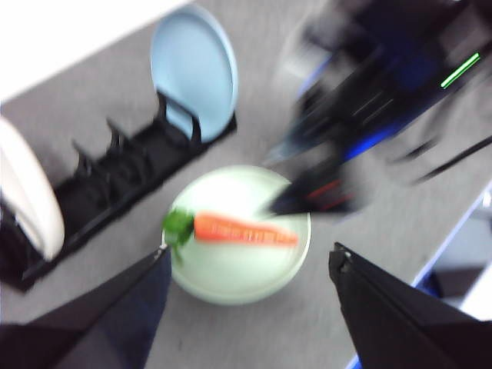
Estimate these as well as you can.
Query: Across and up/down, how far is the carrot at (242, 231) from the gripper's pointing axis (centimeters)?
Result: Left: 1.3 cm and down: 15.4 cm
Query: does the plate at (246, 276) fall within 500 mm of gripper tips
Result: Yes
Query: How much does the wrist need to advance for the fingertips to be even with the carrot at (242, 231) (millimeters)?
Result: 306 mm
